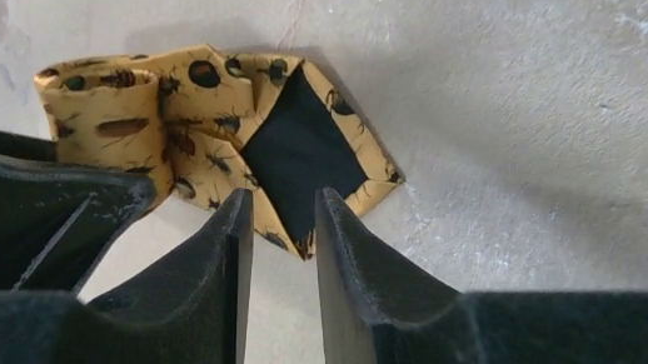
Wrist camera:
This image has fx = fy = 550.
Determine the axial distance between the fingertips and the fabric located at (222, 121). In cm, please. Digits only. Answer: 6.8
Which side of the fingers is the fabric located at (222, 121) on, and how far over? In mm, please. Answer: left 26
